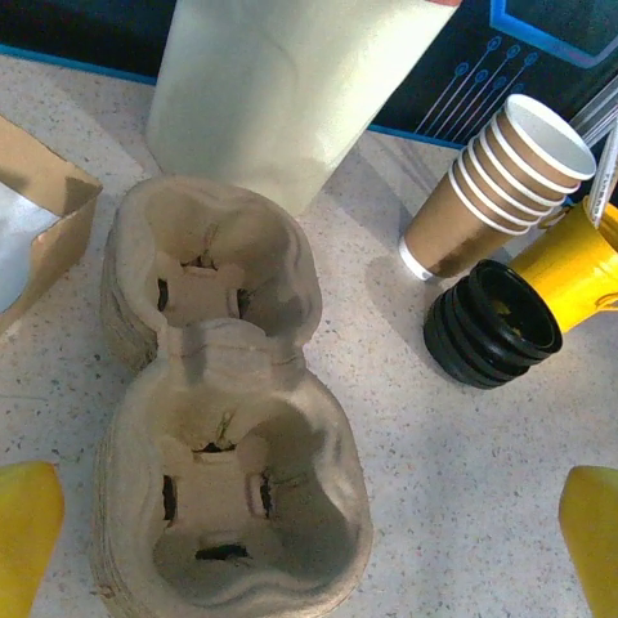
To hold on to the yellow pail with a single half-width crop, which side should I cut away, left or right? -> left
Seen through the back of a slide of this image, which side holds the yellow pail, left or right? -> left
